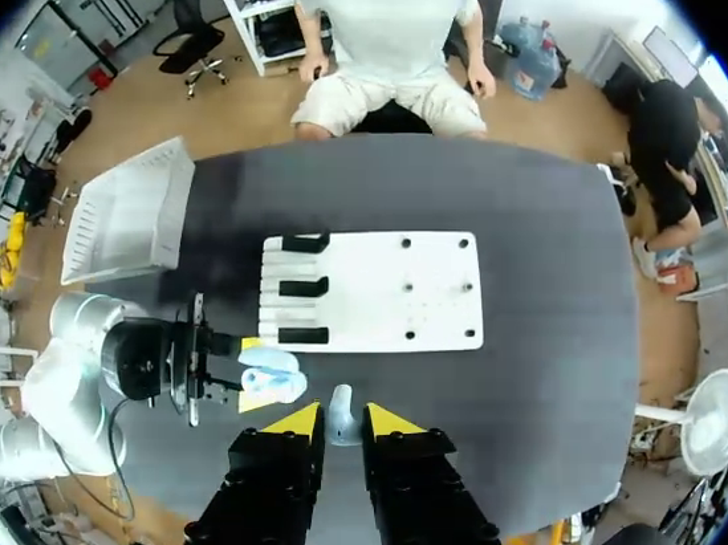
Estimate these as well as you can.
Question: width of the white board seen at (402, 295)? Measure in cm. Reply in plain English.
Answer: 15.8 cm

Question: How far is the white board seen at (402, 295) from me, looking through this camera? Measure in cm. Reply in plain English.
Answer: The white board seen at (402, 295) sits about 35.6 cm away.

